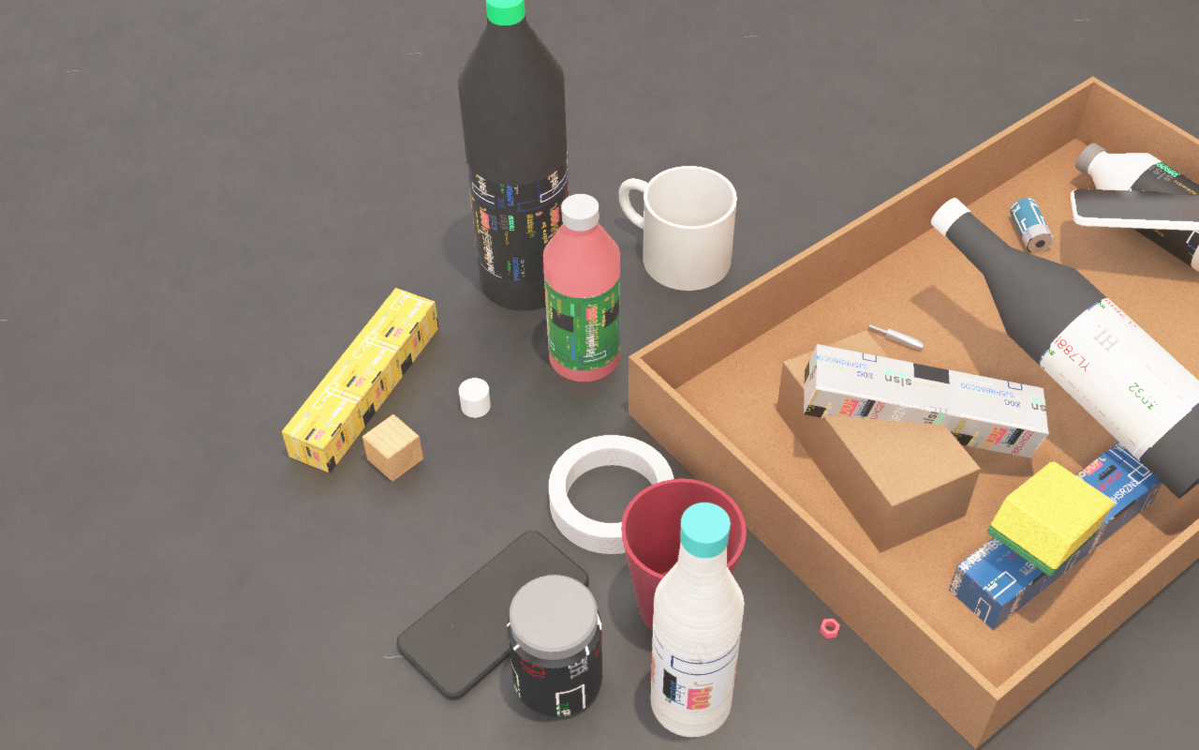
If you stretched a string from the jar located at <555, 645> straight to the cap located at <474, 397>, how long would it be?
0.304 m
Tell me the distance between the camera and the jar located at <555, 645>.
0.938 m
Depth to the box located at <881, 460>, please.
1.074 m
